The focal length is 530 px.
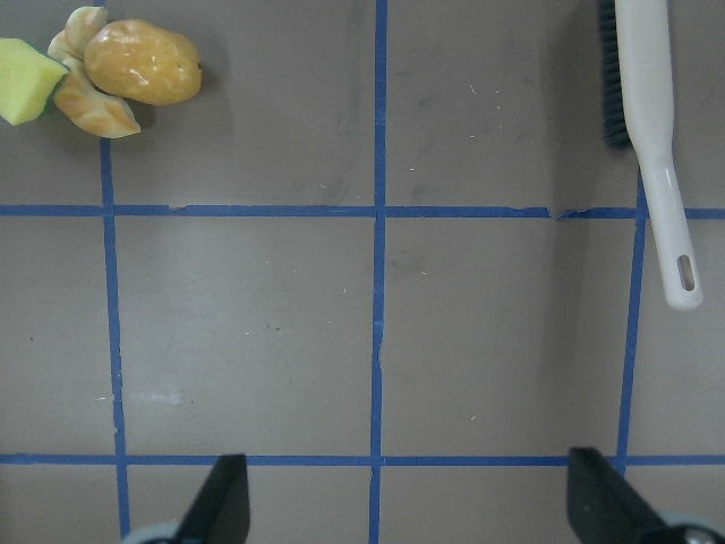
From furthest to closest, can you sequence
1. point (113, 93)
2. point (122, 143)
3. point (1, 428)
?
point (1, 428) > point (122, 143) > point (113, 93)

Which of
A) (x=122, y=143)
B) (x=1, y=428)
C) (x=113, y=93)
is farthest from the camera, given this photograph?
(x=1, y=428)

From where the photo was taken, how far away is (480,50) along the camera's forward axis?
45.5 cm

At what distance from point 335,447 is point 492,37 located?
0.399 metres

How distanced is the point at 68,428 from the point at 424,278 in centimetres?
36.8

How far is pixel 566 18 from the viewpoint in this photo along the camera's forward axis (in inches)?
17.78

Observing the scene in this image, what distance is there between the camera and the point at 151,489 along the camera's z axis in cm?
51.2

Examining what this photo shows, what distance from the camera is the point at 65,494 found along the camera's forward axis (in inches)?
20.16

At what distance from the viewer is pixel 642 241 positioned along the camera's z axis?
0.479m

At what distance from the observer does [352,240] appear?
1.568 feet

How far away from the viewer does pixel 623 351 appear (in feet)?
1.619

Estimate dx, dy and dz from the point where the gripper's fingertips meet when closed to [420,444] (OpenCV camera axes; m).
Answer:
(0.042, 0.107, 0.345)

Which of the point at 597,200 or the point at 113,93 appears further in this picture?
the point at 597,200

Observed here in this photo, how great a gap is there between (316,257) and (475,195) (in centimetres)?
15.4

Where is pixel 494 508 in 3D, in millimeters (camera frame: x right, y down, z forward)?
(128, 230, 516)

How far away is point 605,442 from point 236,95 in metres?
0.472

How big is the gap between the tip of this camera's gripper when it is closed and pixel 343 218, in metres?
0.334

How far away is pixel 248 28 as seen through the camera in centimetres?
45.4

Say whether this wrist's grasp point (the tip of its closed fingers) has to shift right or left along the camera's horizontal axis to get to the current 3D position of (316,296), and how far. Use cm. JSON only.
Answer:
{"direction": "left", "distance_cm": 5.6}

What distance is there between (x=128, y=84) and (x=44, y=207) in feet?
0.476

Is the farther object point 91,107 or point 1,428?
point 1,428

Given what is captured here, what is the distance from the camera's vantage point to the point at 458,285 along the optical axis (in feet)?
1.587

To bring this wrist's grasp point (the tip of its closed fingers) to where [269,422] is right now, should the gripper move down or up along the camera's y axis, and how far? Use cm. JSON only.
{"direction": "down", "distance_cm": 8.4}

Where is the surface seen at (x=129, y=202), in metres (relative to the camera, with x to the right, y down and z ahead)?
(-0.211, -0.064, 0.473)

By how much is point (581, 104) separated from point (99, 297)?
46.8cm

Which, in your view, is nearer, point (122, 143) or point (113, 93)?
point (113, 93)

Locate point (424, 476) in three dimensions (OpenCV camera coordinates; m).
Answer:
(0.058, 0.197, 0.511)
